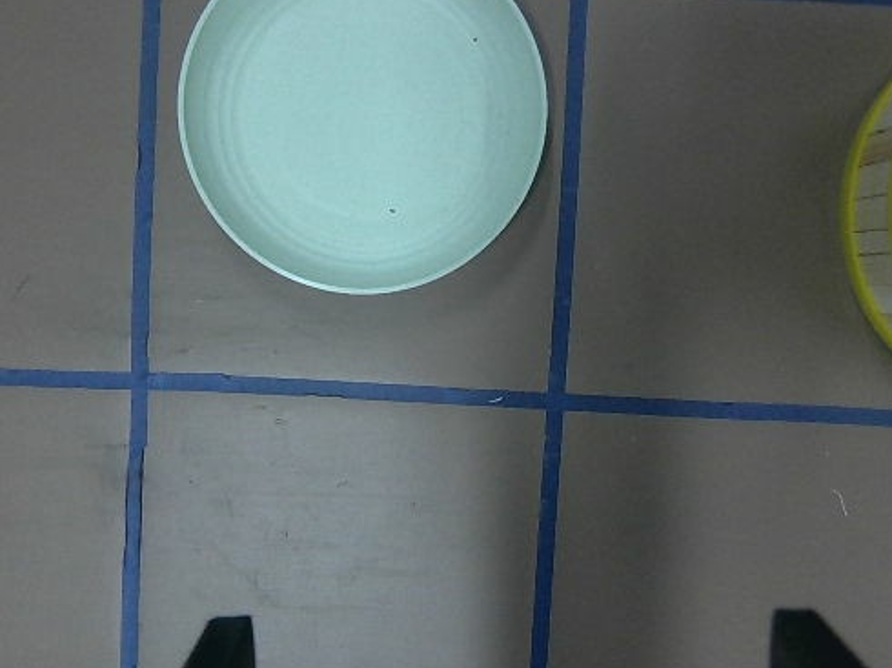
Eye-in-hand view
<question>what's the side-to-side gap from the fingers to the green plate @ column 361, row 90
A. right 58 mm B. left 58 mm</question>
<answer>B.</answer>
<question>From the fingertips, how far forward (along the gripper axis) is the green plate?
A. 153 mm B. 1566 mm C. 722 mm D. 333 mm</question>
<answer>D.</answer>
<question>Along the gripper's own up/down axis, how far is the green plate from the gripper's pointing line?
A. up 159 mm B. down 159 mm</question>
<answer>A.</answer>
